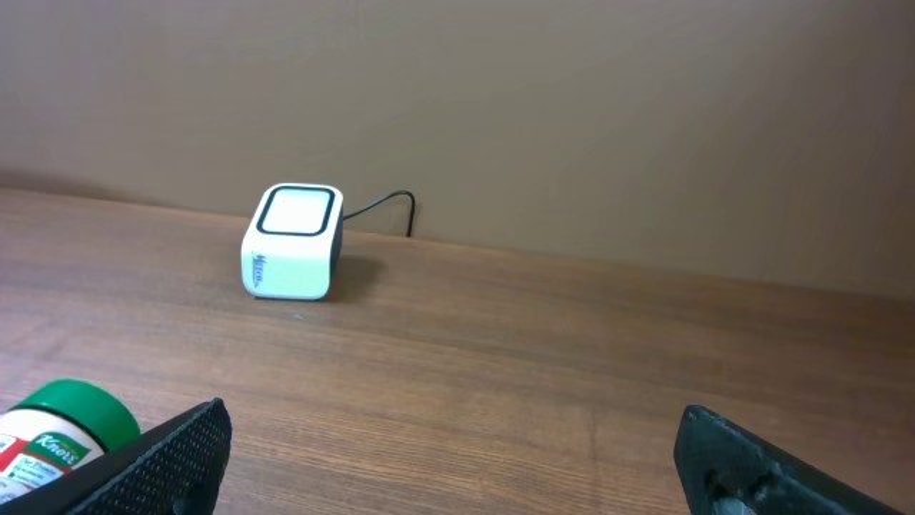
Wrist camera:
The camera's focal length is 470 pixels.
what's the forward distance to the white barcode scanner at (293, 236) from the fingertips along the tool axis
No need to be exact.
Around 36 cm forward.
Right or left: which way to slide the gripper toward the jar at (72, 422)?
I'd say left.
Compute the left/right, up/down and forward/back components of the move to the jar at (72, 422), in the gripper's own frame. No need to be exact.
It's 20 cm left, 11 cm down and 11 cm forward.
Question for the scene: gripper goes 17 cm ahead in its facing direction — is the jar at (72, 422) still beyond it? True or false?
false
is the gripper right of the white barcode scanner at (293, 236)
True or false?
true
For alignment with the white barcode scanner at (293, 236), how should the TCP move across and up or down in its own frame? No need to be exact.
It's 16 cm left and 11 cm down.
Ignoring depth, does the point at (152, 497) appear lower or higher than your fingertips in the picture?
The point at (152, 497) is lower in the picture.
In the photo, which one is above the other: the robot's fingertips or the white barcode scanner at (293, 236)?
The white barcode scanner at (293, 236) appears above the robot's fingertips in the photo.
